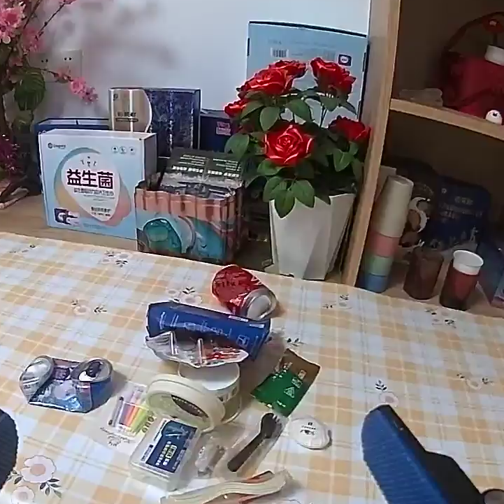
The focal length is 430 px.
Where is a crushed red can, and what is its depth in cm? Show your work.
Pixel: (235, 288)
Edge pixels: (217, 272), (268, 316)
Apparent size = √((268 - 217)² + (316 - 272)²) = 67 px
Physical size ≈ 10.9 cm
Distance = focal length × physical size / apparent size = 430 × 10.9 / 67 = 70.0 cm
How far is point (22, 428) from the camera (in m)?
0.47
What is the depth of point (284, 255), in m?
0.83
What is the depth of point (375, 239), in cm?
75.2
